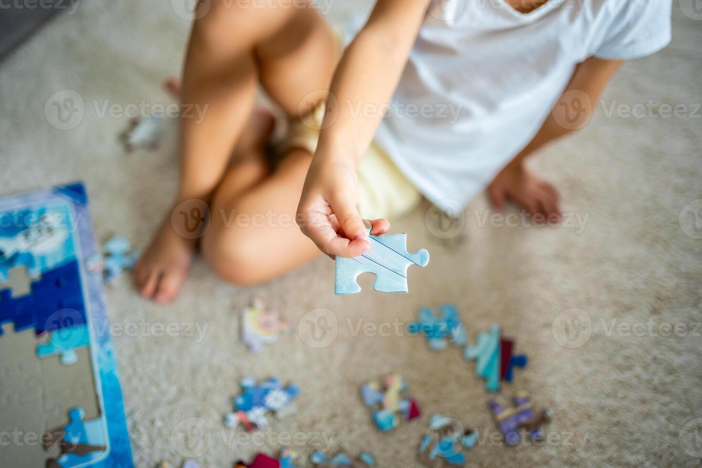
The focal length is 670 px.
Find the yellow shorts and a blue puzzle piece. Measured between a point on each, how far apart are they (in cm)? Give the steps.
Yellow shorts: at (370, 171), depth ≈ 54.9 cm
Blue puzzle piece: at (380, 264), depth ≈ 40.0 cm
Offset across the image ≈ 6.9 cm
Depth offset = 54.9 - 40.0 = 14.9 cm
Straight-line distance = sqrt(offset across the image^2 + depth offset^2) = sqrt(6.9^2 + 14.9^2) = 16.4 cm
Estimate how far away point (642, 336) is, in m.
0.561
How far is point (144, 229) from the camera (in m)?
0.583
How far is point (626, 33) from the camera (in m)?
0.473
